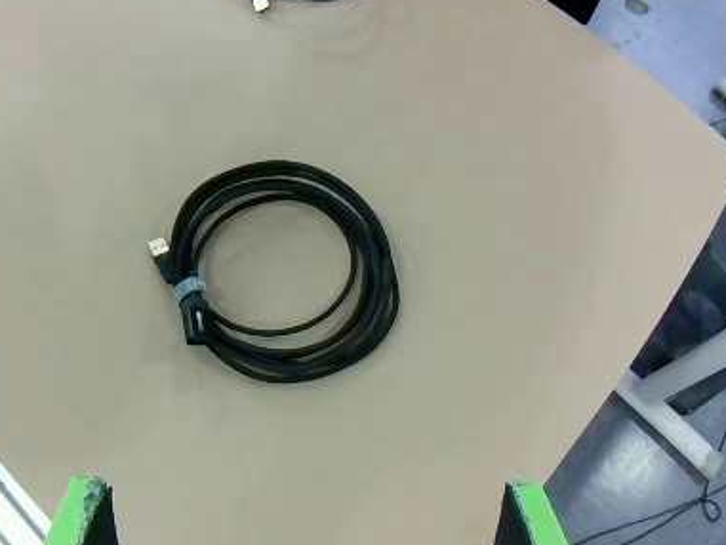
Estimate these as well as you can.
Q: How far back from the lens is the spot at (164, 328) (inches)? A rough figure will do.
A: approximately 18 in
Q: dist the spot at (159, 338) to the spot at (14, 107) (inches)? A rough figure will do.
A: approximately 10 in
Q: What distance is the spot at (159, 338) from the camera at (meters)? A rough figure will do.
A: approximately 0.44 m
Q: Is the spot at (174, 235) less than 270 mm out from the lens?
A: no
